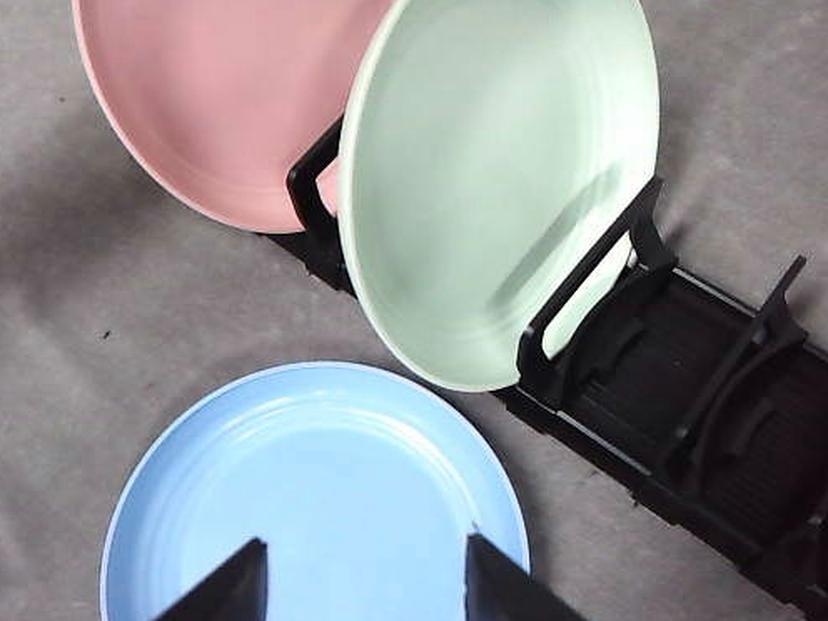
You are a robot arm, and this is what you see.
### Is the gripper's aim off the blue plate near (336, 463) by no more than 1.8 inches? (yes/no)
no

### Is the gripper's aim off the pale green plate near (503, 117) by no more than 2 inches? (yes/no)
no

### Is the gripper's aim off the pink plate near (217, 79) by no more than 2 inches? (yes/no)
no

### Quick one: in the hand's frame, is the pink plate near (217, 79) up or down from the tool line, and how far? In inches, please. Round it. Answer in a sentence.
For the arm to point straight at the pink plate near (217, 79), its up/down shift in the tool frame is 3 inches up.

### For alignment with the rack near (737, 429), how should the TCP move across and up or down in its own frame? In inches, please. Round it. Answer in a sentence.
To line the gripper up with the rack near (737, 429) in its own frame, it should move 7 inches to the right and 3 inches down.

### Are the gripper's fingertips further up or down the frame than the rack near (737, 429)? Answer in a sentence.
The gripper's fingertips are further down in the frame.

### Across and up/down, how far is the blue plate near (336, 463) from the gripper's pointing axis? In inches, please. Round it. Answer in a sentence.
Aligning the claw with the blue plate near (336, 463) in the end effector's frame takes 1 inch to the left and 4 inches down.

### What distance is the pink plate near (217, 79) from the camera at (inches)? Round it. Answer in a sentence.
The pink plate near (217, 79) lies at roughly 15 inches from the camera.

